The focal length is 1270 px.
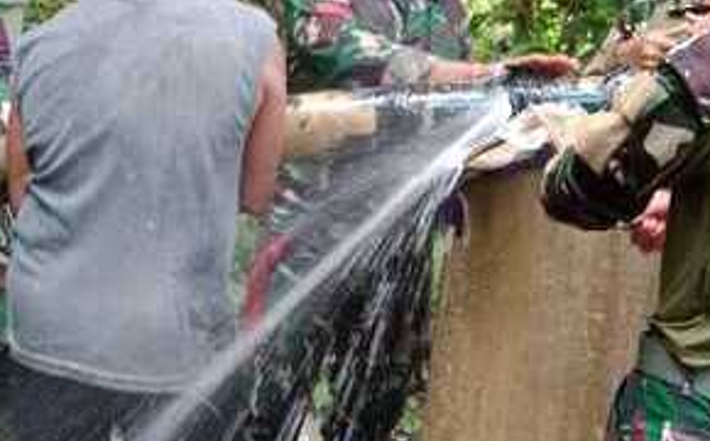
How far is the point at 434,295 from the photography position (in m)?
3.70

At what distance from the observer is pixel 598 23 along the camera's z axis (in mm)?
5057

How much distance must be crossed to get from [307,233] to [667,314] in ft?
4.06

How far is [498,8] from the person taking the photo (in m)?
5.76

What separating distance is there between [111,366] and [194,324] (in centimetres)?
17

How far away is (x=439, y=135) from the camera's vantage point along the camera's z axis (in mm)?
2854

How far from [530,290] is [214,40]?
84 cm

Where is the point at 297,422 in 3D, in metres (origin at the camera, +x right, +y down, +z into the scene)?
(-0.14, 0.51, 3.21)

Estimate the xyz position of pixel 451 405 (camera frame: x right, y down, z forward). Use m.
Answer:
(0.21, 0.40, 2.76)

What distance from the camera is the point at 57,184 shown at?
2435mm

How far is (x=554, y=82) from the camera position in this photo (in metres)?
2.90

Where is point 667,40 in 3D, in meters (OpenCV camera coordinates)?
(0.70, -0.40, 2.78)

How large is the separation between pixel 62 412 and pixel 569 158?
117 centimetres

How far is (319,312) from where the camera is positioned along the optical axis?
337 centimetres

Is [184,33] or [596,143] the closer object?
[596,143]

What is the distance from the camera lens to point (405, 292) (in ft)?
11.5

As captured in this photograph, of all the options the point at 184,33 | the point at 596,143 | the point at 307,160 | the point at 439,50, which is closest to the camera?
the point at 596,143

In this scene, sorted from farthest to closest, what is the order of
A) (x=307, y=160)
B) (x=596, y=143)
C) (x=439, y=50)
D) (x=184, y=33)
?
(x=439, y=50)
(x=307, y=160)
(x=184, y=33)
(x=596, y=143)

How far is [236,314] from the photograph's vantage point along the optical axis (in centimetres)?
265

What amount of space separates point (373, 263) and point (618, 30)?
1.35m

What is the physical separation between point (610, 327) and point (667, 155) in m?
0.83

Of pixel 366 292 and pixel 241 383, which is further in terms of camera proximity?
pixel 366 292

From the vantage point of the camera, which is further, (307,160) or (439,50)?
(439,50)
